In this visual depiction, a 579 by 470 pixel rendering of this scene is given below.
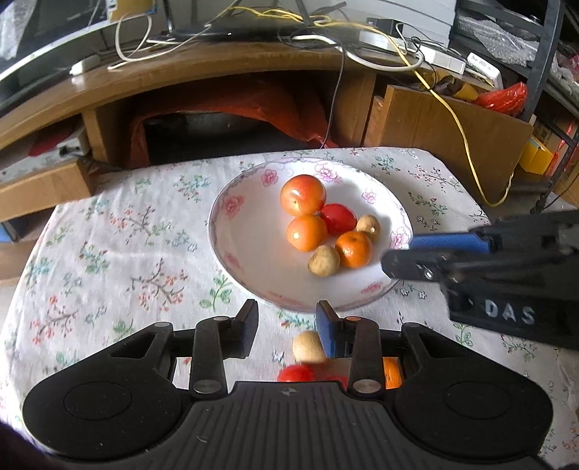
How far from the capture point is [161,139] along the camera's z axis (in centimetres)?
35.7

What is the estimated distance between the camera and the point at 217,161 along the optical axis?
33.3 centimetres

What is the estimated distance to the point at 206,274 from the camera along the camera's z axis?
0.226 m

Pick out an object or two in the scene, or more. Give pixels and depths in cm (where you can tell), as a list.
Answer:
- mandarin (354, 249): 21.4 cm
- red tomato (338, 219): 23.7 cm
- yellow cable (456, 123)
- white flowered plate (253, 246): 23.6 cm
- pale fruit (308, 347): 17.1 cm

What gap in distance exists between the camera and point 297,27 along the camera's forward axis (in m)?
0.329

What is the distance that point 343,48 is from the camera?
0.278 metres

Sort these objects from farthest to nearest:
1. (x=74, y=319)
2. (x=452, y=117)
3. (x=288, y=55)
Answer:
(x=452, y=117)
(x=288, y=55)
(x=74, y=319)

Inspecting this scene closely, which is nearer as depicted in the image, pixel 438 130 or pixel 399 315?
pixel 399 315

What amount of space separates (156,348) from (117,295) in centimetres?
16.7

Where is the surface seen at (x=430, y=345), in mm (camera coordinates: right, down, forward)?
(48, 34, 78)

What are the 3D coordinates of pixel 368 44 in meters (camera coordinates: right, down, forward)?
(0.173, -0.433, 0.449)

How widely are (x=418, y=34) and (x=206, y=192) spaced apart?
1.834ft

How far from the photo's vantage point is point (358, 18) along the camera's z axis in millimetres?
467

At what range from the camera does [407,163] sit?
346mm

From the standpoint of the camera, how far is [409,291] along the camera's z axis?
0.733ft

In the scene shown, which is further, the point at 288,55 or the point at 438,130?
the point at 438,130

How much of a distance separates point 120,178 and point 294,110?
30.4 centimetres

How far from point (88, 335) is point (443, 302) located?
0.314 m
